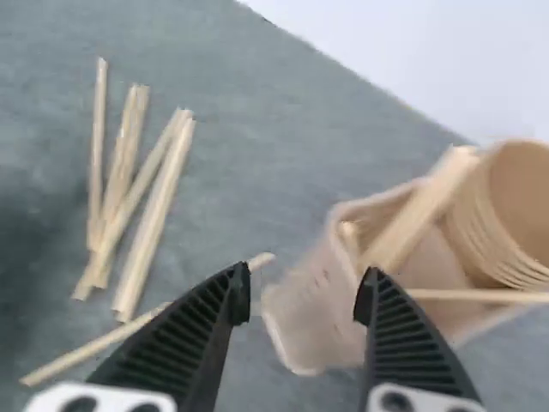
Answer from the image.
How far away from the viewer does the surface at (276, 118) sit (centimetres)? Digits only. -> 40.1
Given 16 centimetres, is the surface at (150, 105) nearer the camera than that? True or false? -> false
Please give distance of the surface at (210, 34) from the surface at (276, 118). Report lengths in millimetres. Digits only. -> 128
